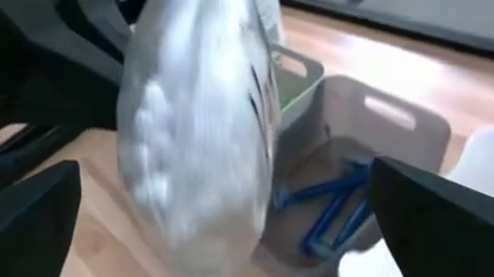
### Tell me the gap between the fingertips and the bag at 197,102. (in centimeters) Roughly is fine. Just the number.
2

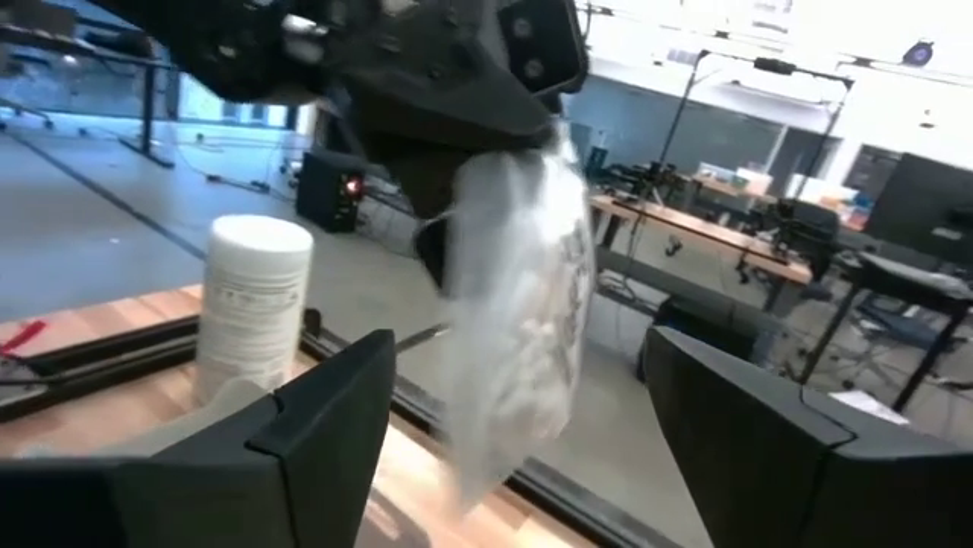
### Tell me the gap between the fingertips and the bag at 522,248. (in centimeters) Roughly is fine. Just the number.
4

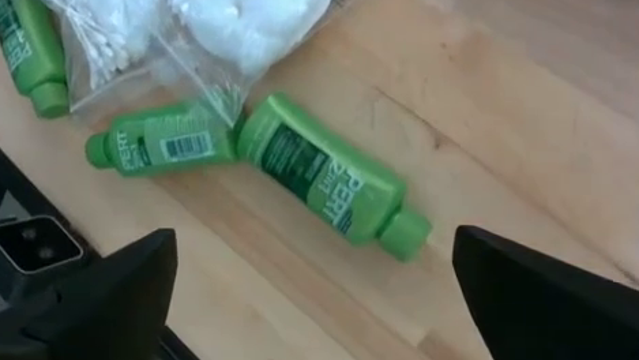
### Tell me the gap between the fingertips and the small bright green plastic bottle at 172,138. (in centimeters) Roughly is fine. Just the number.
15

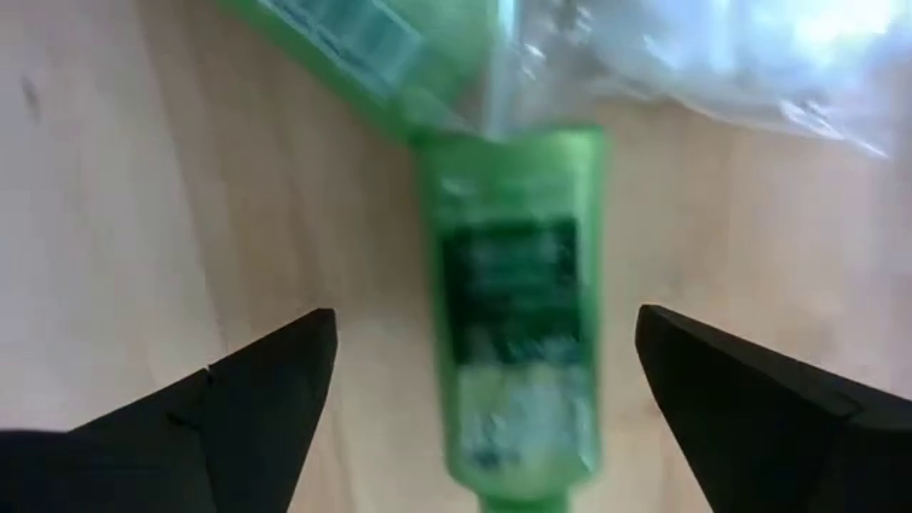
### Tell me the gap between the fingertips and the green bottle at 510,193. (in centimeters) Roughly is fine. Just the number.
4

